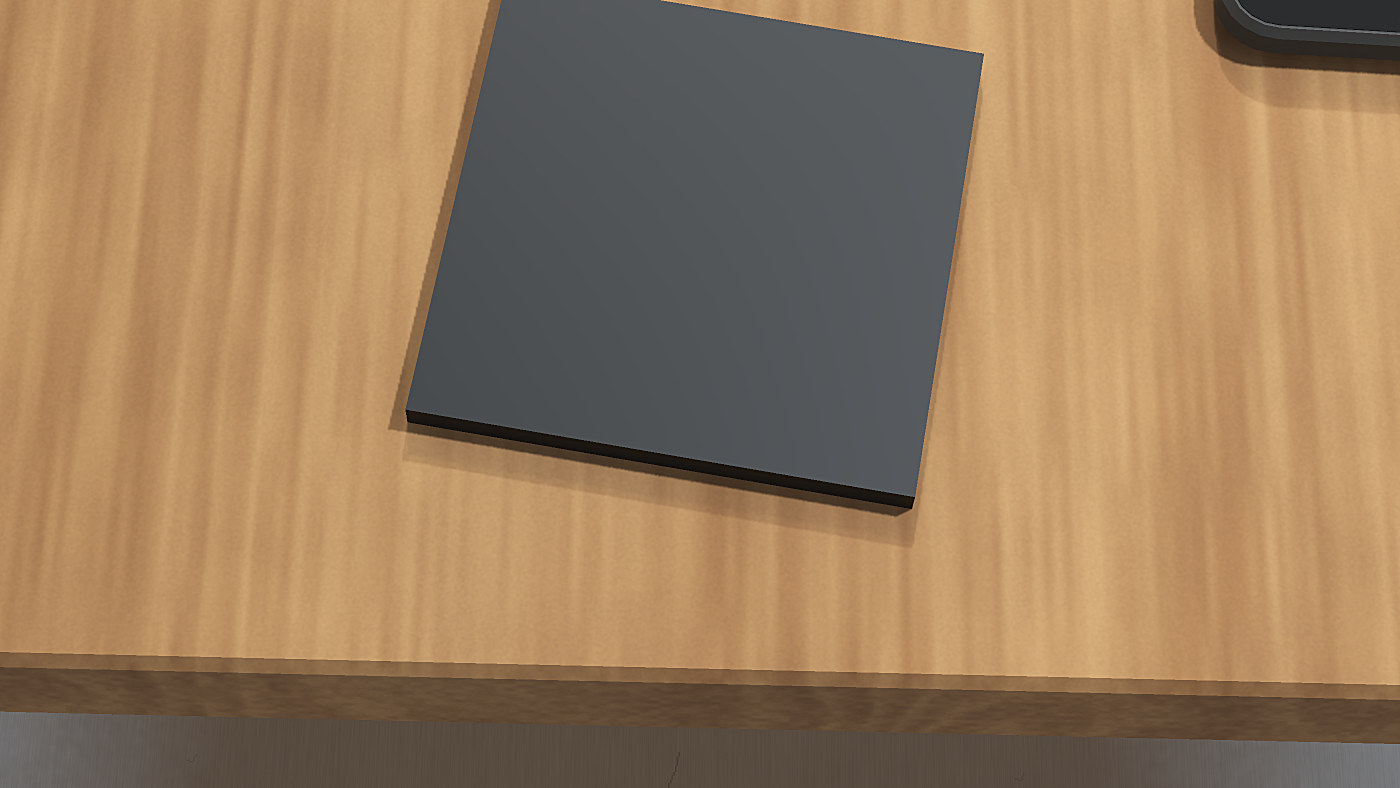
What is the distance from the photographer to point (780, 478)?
1.654 ft

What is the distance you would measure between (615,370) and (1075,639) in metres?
0.091

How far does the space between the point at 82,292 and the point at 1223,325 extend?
0.201 metres

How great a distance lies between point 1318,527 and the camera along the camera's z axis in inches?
19.97

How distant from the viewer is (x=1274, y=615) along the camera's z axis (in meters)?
0.500

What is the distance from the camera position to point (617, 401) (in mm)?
507

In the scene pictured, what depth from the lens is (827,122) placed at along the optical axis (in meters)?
0.530

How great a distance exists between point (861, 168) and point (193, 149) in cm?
12.0

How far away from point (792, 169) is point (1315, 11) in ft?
0.330

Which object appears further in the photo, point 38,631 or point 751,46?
point 751,46

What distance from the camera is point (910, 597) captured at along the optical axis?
0.500m

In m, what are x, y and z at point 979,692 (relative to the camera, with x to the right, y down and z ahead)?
(0.047, 0.050, 0.497)

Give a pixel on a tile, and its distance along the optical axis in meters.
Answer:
(702, 244), 0.519 meters

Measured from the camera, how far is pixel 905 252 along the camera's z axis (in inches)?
20.47

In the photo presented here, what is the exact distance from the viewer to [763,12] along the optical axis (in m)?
0.545

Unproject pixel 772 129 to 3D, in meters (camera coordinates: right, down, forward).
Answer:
(0.013, -0.047, 0.529)

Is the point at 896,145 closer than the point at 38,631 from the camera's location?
No
